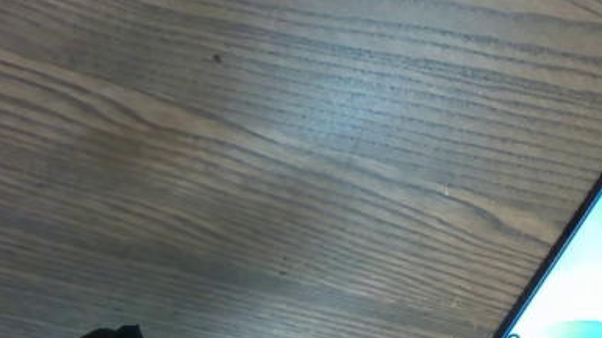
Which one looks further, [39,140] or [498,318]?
[498,318]

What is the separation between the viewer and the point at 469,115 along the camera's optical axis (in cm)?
27.0

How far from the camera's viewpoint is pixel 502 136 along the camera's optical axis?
0.273 m

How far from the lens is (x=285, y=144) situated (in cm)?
26.2

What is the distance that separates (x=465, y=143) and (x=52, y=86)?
0.205 meters

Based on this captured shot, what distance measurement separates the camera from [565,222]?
0.282m

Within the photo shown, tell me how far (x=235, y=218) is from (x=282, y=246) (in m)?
0.028

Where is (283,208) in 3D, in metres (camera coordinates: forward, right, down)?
(0.266, -0.008, 0.021)

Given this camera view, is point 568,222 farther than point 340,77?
Yes

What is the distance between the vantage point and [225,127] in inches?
10.19

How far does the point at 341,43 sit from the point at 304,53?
20 millimetres

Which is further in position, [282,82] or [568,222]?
[568,222]

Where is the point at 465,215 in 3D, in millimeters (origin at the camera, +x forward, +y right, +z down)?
(276, 92, 26)

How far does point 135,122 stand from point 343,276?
12.9 centimetres

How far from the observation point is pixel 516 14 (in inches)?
10.51

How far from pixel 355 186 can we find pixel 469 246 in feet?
0.247

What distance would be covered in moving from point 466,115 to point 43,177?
0.212 metres

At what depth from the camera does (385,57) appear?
263 mm

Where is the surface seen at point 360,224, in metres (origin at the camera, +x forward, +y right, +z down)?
(0.270, 0.032, 0.030)

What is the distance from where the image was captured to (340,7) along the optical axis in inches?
10.16

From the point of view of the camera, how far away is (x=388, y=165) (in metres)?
0.268
